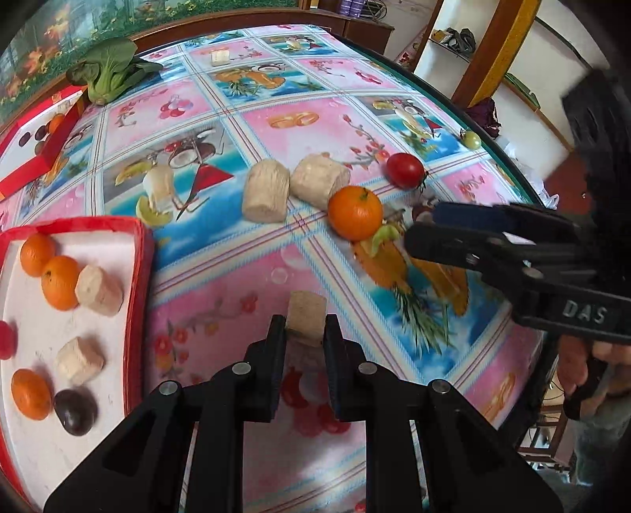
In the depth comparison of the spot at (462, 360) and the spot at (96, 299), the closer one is the spot at (96, 299).
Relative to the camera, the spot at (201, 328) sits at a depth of 121 millimetres.
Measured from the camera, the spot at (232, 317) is 127 millimetres away.
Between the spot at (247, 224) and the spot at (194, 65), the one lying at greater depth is the spot at (194, 65).
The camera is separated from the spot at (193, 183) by 162 millimetres.
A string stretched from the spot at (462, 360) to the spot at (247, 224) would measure 171 millimetres.
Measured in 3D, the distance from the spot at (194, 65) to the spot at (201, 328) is 386 millimetres.
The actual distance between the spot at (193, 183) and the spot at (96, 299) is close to 108 millimetres.
